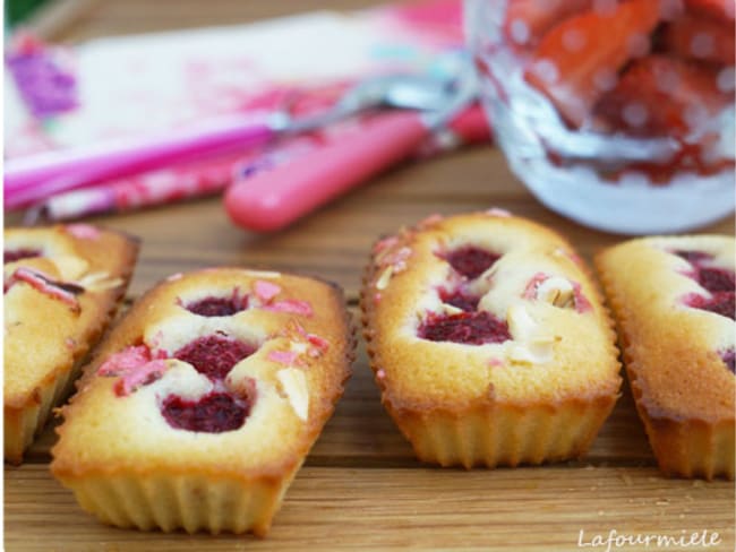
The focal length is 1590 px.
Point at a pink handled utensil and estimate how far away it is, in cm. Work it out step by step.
Position in the image: (188, 143)
Edge pixels: (5, 187), (443, 82)
Apparent span = sqrt((443 - 5)^2 + (187 - 82)^2) = 450 px
Real span ≈ 14.3 cm
Depth = focal length * real span / apparent span = 1590 * 14.3 / 450 = 50.5 cm
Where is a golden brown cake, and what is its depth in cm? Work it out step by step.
Position in the image: (205, 402)
Edge pixels: (83, 506), (336, 289)
Apparent span = sqrt((336 - 83)^2 + (506 - 289)^2) = 333 px
Real span ≈ 7.6 cm
Depth = focal length * real span / apparent span = 1590 * 7.6 / 333 = 36.3 cm
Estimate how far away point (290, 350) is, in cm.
37.4
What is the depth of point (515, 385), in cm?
36.5
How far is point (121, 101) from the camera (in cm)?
55.4
